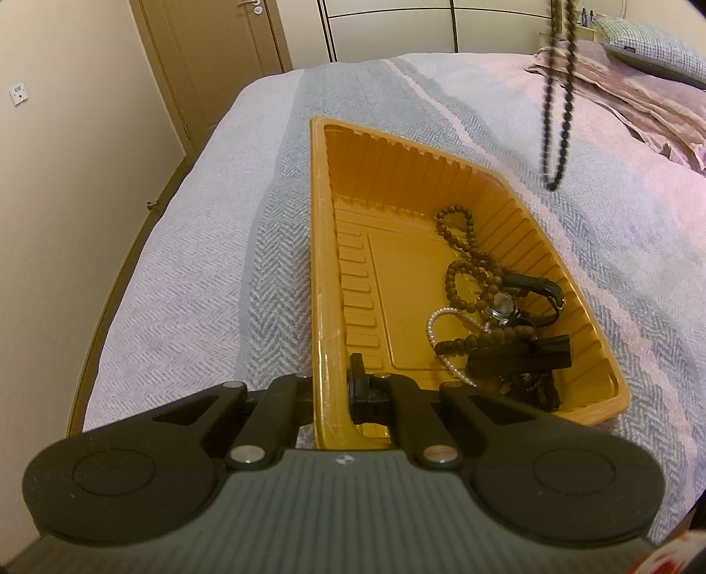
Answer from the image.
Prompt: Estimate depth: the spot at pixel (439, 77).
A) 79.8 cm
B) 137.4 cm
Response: A

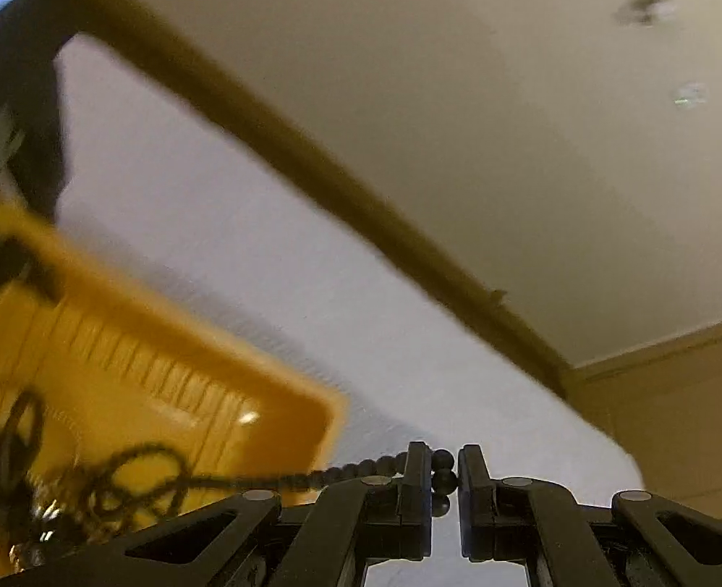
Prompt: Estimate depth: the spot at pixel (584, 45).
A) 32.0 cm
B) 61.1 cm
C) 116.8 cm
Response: C

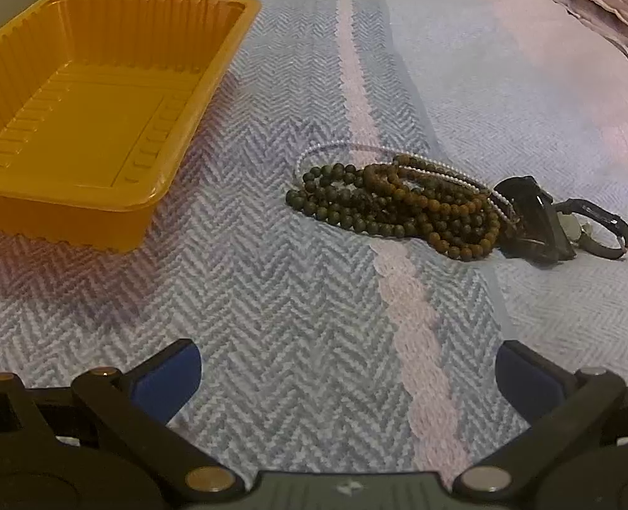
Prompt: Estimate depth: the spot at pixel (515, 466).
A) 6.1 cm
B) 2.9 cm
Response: A

